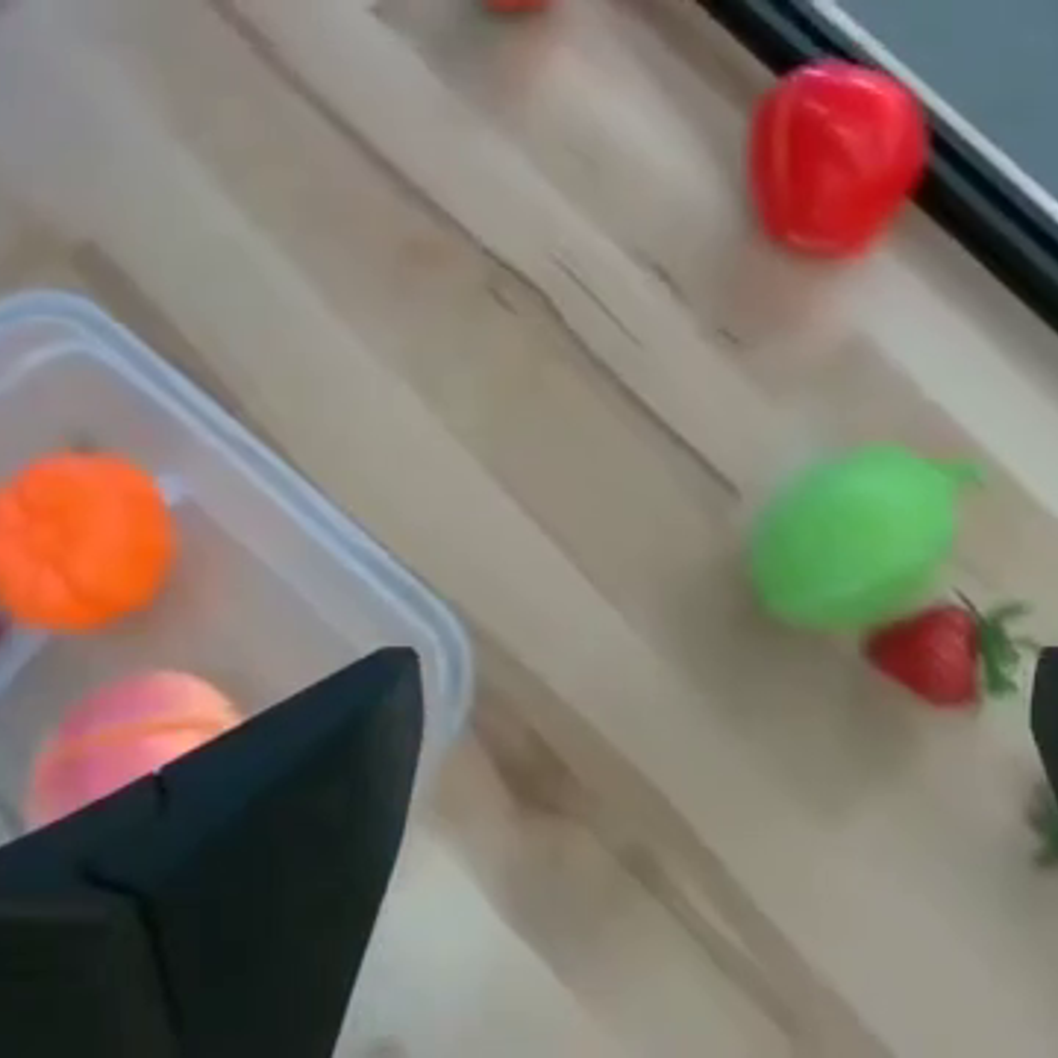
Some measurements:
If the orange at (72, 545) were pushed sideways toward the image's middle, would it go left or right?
right
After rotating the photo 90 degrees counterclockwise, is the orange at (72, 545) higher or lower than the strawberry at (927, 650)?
lower
